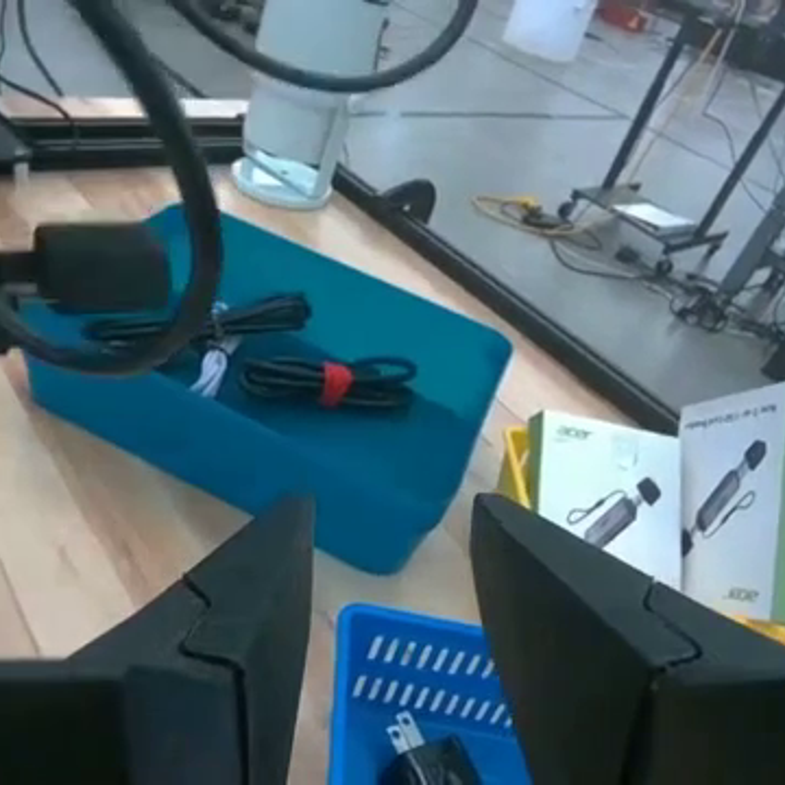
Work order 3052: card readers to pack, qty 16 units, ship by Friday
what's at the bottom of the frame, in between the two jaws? A blue slotted plastic basket with a black plug in it.
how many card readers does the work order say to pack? 16 units
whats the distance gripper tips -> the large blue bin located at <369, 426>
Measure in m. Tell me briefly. Right now, the large blue bin located at <369, 426> is 0.356 m from the gripper tips.
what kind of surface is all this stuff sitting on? It's on a light wood tabletop.
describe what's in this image A gripper's two dark jaws are over a wooden table holding a teal bin of bundled cables, a blue basket with a black plug, and acer boxes in a yellow container.
